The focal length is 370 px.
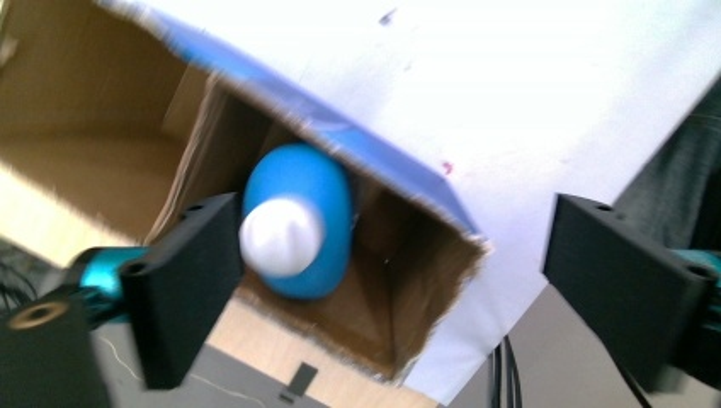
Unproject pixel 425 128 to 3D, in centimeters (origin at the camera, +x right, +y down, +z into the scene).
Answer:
(5.7, -6.6, 32.2)

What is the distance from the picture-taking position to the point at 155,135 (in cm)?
32.6

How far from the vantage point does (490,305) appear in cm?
36.2

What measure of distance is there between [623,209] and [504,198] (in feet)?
0.589

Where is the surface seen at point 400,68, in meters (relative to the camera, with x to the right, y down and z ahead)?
(0.033, -0.114, 0.311)

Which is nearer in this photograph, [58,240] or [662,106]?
[662,106]

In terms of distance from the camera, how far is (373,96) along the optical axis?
12.52 inches

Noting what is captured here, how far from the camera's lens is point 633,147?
31.6 centimetres

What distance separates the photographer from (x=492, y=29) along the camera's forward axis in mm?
300

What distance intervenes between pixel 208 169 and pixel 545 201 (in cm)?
28.2

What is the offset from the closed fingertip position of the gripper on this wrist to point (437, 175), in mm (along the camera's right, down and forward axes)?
(57, -32, 205)

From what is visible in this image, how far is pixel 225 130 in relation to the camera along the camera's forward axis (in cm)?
23.0

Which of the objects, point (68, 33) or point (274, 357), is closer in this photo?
point (68, 33)

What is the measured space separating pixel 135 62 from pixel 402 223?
0.839 ft

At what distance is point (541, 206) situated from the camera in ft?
1.096

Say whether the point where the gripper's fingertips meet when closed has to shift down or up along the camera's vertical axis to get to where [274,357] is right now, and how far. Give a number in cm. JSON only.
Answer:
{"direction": "down", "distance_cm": 15.9}

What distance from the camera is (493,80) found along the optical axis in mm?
309

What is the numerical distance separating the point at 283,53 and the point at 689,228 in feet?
1.454

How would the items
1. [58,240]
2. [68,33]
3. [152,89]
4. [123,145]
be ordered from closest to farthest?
1. [68,33]
2. [123,145]
3. [152,89]
4. [58,240]

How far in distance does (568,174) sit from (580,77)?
8.2 centimetres

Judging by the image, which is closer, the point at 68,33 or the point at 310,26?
the point at 68,33

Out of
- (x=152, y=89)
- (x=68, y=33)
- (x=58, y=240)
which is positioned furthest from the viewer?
(x=58, y=240)

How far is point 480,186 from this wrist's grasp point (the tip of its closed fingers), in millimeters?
241

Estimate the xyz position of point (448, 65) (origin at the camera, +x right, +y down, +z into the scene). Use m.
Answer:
(0.073, -0.116, 0.309)

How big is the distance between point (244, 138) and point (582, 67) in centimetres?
27.8

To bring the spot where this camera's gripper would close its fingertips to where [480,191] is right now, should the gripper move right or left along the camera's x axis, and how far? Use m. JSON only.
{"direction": "right", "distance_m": 0.098}

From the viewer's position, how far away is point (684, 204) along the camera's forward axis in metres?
0.386
